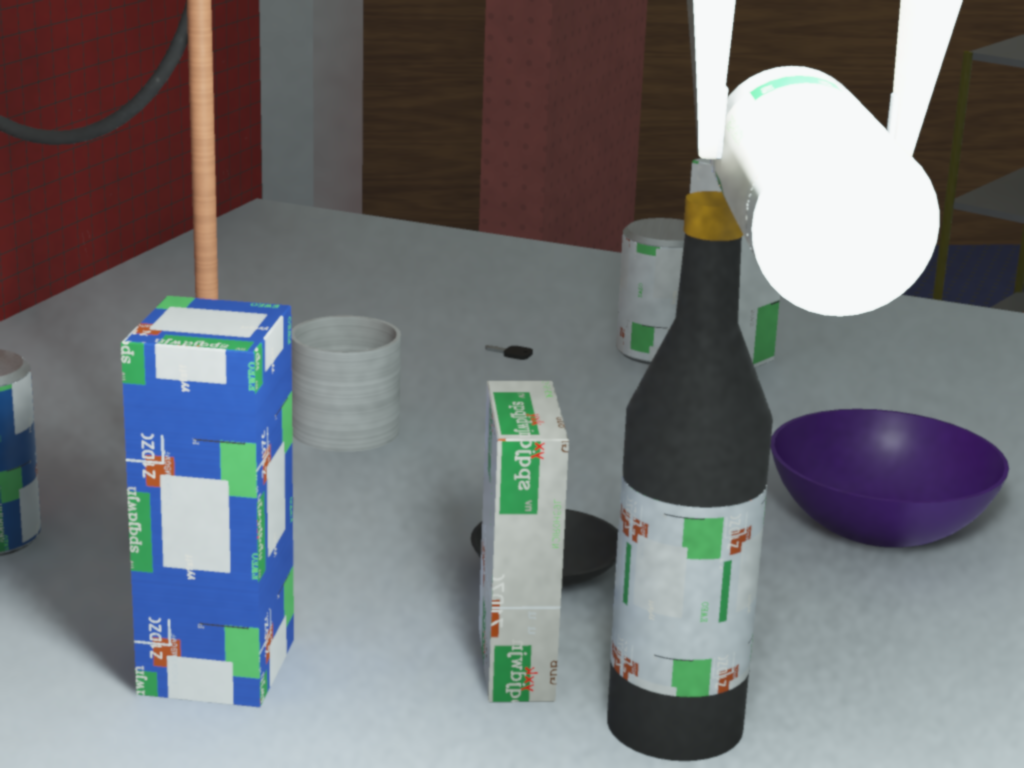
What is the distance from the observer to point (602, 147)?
11.843 feet

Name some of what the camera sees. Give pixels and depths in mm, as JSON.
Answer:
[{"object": "bottle", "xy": [691, 514], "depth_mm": 927}]

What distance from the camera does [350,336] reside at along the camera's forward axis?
1400 mm

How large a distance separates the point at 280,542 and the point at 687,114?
3.943 meters

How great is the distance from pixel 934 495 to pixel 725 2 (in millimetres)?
693

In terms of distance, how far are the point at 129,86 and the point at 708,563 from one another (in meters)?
0.973

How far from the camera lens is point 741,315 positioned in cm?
150.6

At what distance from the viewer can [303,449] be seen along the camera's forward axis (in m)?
1.351

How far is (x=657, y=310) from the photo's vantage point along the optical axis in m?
1.520

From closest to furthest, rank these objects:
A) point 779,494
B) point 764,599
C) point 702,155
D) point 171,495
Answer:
point 702,155, point 171,495, point 764,599, point 779,494

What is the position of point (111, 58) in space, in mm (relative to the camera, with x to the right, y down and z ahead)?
(-367, -298, 1676)

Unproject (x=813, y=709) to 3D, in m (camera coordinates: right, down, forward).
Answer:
(0.171, 0.184, 1.034)

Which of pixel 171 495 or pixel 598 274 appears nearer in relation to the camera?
pixel 171 495

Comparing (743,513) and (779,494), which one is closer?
(743,513)

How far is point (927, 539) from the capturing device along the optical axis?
1208 millimetres

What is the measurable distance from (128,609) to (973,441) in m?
0.590

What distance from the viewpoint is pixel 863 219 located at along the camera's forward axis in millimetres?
620

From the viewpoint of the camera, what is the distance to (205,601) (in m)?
0.995
